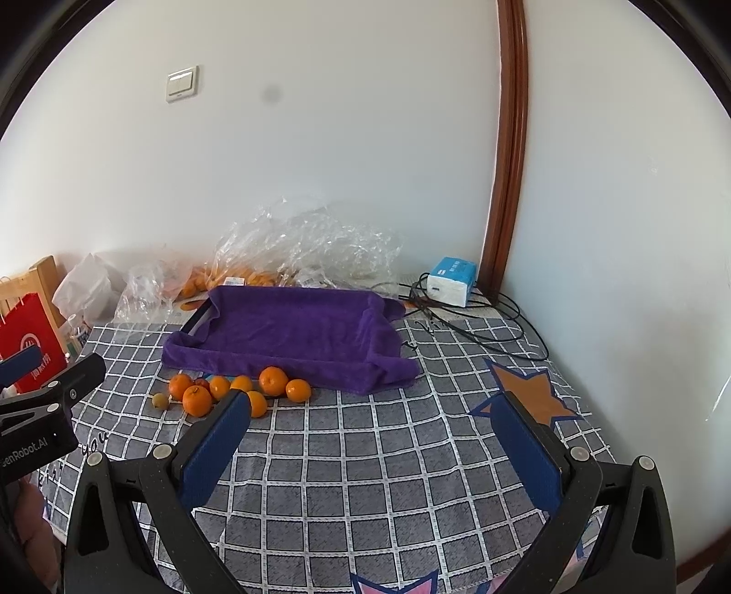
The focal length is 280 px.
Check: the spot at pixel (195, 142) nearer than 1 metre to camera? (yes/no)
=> yes
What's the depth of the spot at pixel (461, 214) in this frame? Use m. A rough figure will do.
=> 0.66 metres
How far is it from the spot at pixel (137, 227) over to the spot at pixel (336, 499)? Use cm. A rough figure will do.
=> 80 centimetres
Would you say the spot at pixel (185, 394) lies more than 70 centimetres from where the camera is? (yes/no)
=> no
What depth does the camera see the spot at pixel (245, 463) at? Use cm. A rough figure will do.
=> 26 centimetres
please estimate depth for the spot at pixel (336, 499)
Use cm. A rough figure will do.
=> 24 centimetres
